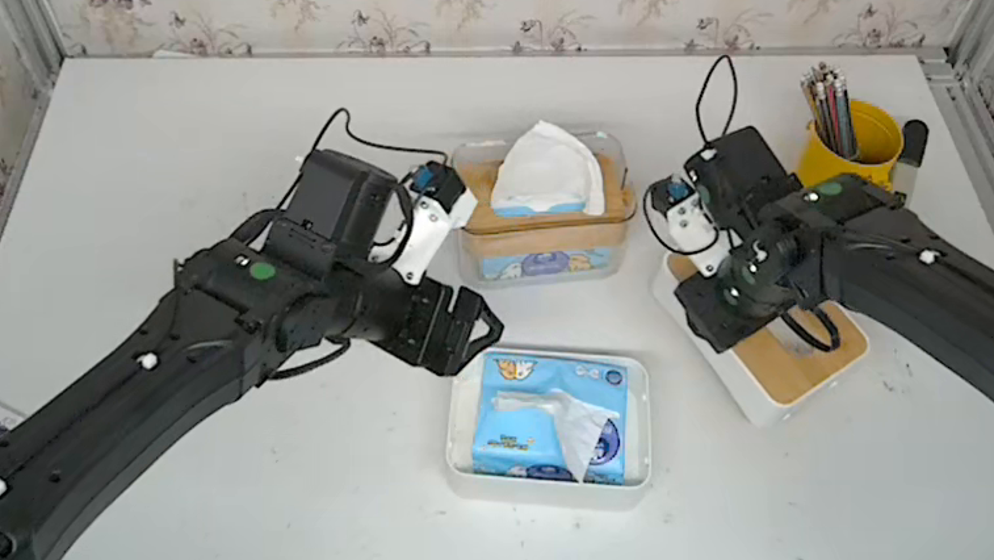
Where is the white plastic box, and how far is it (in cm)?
(525, 417), 84.9 cm
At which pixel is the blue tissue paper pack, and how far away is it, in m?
(548, 168), 0.984 m
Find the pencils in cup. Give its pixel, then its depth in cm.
(826, 93), 96.9 cm
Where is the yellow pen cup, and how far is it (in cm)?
(876, 141), 101.8 cm
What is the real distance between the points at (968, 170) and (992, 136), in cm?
13.7
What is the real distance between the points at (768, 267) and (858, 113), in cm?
43.8
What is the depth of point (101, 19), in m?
1.220
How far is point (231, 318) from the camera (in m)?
0.553
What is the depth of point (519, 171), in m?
0.972
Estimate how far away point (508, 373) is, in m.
0.879
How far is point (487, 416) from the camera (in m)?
0.854
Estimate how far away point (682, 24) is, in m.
1.239
